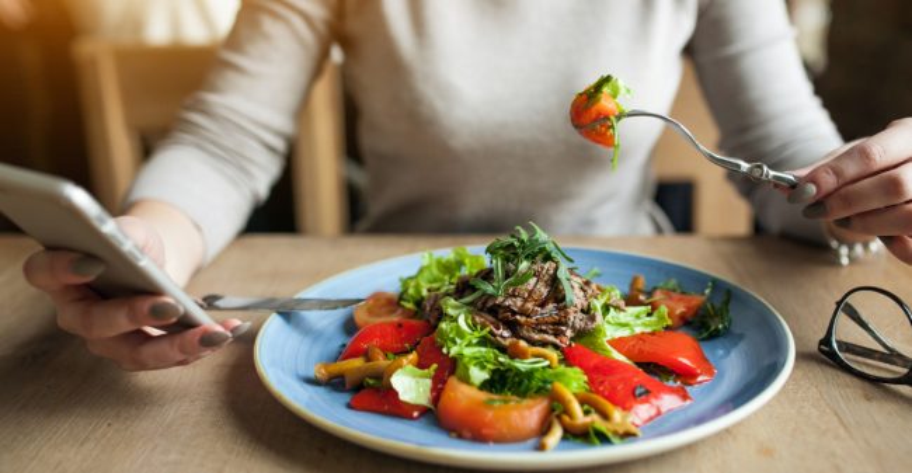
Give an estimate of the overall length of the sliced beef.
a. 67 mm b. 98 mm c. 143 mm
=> b
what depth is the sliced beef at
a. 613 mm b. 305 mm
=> a
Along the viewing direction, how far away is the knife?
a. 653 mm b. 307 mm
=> a
